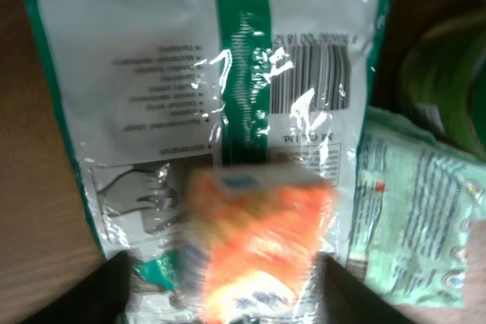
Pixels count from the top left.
the move, not forward, that aims the claw at the barcode at column 319, row 71? Measure in cm. Roughly is fine. -> Right: 4 cm, then up: 5 cm
Forward distance along the tool axis, fingertips to the barcode at column 319, row 71? Measure in cm. Roughly is fine. -> Approximately 6 cm
